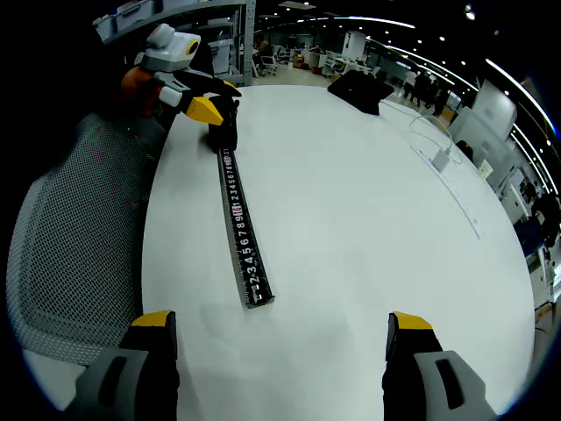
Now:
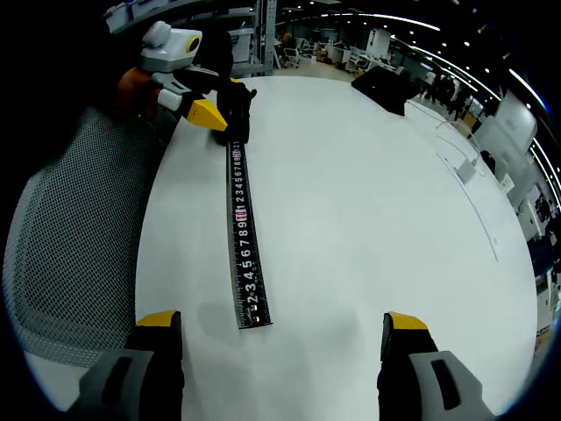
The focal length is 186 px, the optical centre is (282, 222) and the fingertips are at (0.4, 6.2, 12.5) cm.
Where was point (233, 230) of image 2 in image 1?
[231, 223]
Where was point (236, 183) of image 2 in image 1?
[229, 184]
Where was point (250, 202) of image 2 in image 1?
[244, 200]
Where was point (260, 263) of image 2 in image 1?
[259, 250]
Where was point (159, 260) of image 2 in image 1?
[161, 263]
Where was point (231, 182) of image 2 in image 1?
[226, 184]
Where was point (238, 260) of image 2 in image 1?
[239, 248]
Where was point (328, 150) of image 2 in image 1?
[310, 152]
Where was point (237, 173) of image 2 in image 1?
[229, 176]
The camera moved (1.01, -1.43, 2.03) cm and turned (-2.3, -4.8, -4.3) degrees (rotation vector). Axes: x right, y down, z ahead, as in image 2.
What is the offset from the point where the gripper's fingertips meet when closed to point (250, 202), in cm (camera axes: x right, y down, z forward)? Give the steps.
In image 1: (244, 200)
Lens distortion: small
Without the rotation = (244, 200) rotated by (2.3, 4.8, 4.3) degrees = (262, 191)
Disparity in x = 262 - 250 = 12 px
Pixels from centre = 262 - 282 = -20 px
Depth = (focal length * move right - pixels from centre * move ahead) / disparity = (186 * 1.01 - (-20) * 2.03) / 12 = (187.86 - (-40.6)) / 12 = 228.46 / 12 = 19.0 cm
Right of the camera = (x - centre x) * depth / focal length = (250 - 282) * 19.0 / 186 = -3.3 cm
Down from the camera = (y - centre y) * depth / focal length = (202 - 222) * 19.0 / 186 = -2.0 cm
Offset = (right, down, depth) - fingertips = (-3.3, -2.0, 19.0) - (0.4, 6.2, 12.5) = (-3.7, -8.2, 6.5) cm
Is that point where the fingertips would close? no
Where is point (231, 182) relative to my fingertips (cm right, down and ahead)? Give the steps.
In image 1: (226, 184)
Lens distortion: small
Without the rotation = (226, 184) rotated by (2.3, 4.8, 4.3) degrees = (245, 174)
Disparity in x = 245 - 231 = 14 px
Pixels from centre = 245 - 282 = -37 px
Depth = (focal length * move right - pixels from centre * move ahead) / disparity = (186 * 1.01 - (-37) * 2.03) / 14 = (187.86 - (-75.11)) / 14 = 262.97 / 14 = 18.8 cm
Right of the camera ≈ -5.3 cm
Down from the camera ≈ -4.2 cm
Offset = (right, down, depth) - fingertips = (-5.3, -4.2, 18.8) - (0.4, 6.2, 12.5) = (-5.7, -10.4, 6.3) cm
Is that point where the fingertips would close? no
